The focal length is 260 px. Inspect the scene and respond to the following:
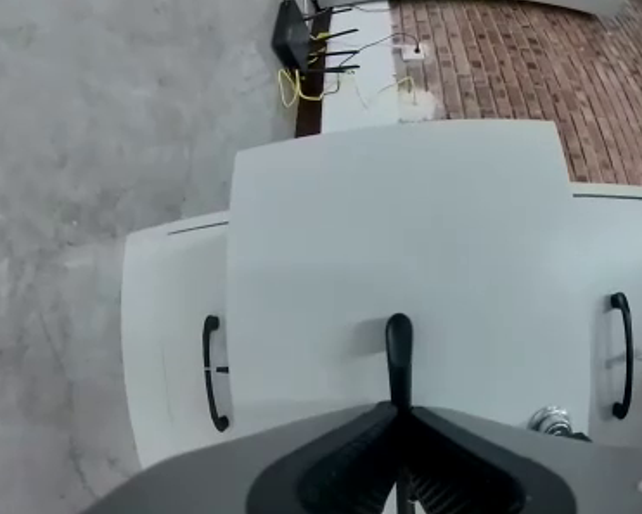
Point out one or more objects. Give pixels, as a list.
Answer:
- white desk drawer (402,212)

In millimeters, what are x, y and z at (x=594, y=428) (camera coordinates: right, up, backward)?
(218, -146, -112)

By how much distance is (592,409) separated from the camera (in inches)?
4.61

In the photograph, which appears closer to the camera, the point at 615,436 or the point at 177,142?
the point at 615,436

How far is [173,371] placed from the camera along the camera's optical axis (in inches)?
10.52

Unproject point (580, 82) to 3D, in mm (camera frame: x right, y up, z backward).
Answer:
(972, 769, -620)

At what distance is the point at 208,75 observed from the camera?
0.49 metres

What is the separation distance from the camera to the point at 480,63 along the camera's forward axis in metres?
0.78

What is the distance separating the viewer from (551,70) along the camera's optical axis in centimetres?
67.4

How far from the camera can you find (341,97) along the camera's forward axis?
0.88 metres

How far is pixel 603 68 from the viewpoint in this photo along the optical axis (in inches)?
23.02

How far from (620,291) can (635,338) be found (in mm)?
47

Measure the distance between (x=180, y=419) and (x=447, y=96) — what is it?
1.11 meters

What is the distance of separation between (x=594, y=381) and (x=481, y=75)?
1103mm

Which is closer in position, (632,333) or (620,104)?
(632,333)

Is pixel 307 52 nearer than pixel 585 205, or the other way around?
pixel 585 205

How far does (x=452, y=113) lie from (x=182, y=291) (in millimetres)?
940

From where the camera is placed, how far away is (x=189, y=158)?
0.47m
